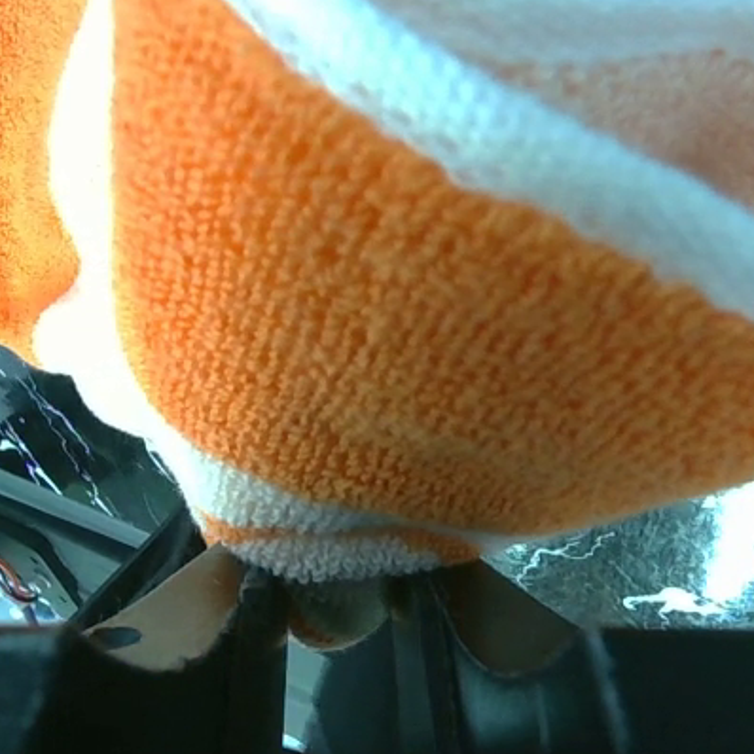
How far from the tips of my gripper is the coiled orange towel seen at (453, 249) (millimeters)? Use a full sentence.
The coiled orange towel sits 92 millimetres from the gripper's fingertips.

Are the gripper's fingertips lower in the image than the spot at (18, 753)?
No.

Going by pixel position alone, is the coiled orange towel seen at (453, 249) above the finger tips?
Yes.

